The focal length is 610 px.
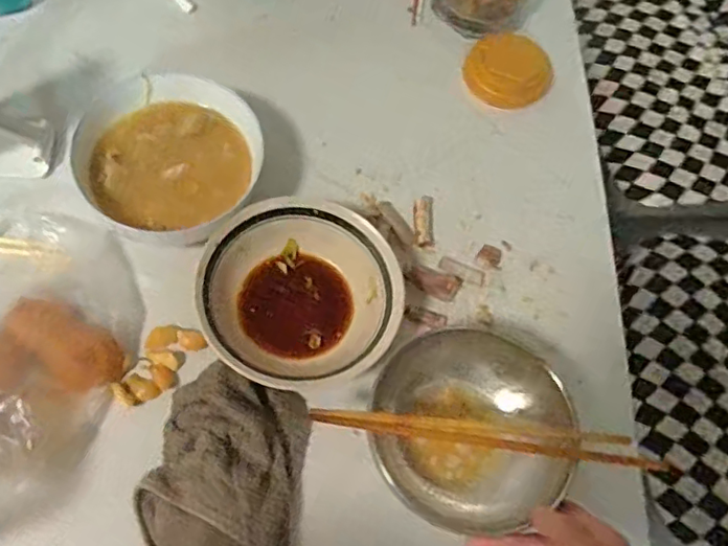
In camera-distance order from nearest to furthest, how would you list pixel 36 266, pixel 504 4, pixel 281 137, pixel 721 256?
pixel 36 266 < pixel 281 137 < pixel 504 4 < pixel 721 256

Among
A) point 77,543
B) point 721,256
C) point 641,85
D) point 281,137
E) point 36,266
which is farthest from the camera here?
point 641,85

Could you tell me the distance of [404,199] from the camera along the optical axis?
0.63 metres

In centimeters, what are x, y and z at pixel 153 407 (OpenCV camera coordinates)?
(-18.4, 11.7, 50.6)

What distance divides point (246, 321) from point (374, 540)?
0.21 metres

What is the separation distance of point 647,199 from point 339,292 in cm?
68.3

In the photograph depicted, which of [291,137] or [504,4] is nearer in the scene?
[291,137]

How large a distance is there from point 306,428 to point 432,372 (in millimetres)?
116

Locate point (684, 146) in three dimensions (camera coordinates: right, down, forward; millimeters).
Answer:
(499, -199, 1089)

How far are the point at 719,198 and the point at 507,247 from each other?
0.59m

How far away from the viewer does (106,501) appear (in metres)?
0.48

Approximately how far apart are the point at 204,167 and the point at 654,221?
29.95 inches

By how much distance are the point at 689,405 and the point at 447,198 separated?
0.51m

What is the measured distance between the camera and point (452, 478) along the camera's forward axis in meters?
0.50

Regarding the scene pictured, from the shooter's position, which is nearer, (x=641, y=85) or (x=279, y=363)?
(x=279, y=363)

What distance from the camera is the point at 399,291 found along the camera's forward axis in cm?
53.1

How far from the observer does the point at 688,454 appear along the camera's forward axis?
87.0 centimetres

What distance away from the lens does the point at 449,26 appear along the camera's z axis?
28.70 inches

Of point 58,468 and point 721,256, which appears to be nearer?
point 58,468

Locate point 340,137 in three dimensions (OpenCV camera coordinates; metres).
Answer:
(-0.028, -0.142, 0.656)

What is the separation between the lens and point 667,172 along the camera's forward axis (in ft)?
3.53

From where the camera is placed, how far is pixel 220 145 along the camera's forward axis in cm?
57.7

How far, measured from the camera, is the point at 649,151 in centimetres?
108.8
